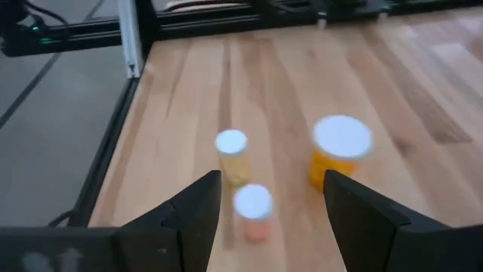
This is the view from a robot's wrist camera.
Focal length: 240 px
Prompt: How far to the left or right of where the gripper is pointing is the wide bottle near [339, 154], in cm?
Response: 6.1 centimetres right

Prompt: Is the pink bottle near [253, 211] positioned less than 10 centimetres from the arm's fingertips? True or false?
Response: true

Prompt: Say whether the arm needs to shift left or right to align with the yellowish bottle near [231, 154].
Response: left

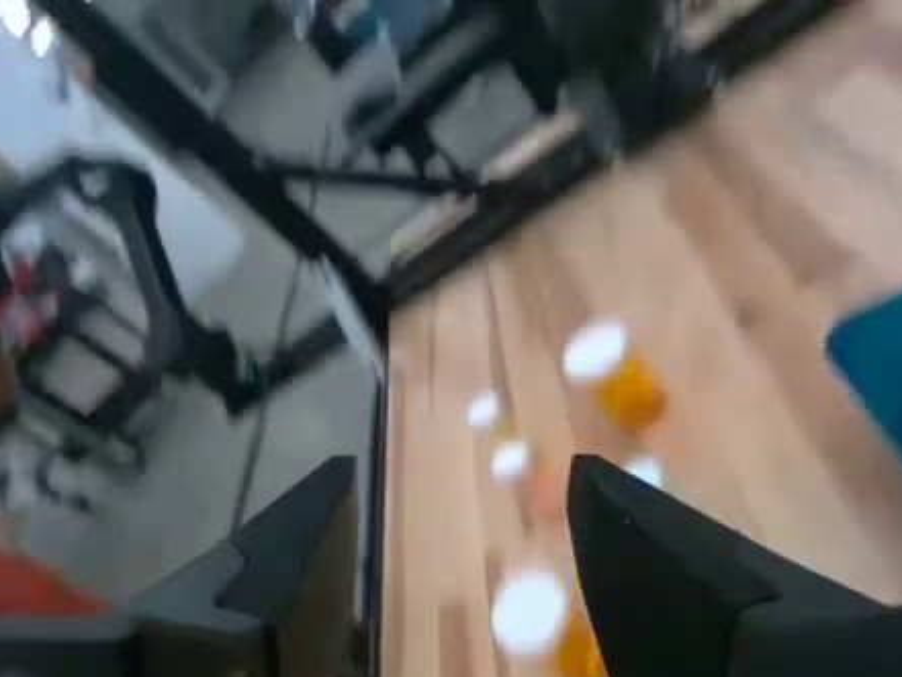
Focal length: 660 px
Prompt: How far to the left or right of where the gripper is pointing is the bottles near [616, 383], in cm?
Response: 13.2 centimetres right

